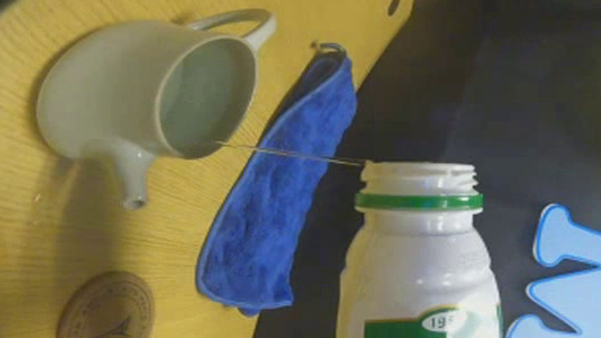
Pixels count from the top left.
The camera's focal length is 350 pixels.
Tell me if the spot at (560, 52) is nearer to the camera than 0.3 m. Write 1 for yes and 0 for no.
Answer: 0
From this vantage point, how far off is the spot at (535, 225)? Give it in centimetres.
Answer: around 41.5 cm
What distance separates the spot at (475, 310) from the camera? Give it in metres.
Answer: around 0.083 m
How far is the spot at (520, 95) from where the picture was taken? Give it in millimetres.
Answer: around 497 mm
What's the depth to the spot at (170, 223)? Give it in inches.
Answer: around 9.7 in
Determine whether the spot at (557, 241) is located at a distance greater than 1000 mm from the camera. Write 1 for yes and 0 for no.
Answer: 0
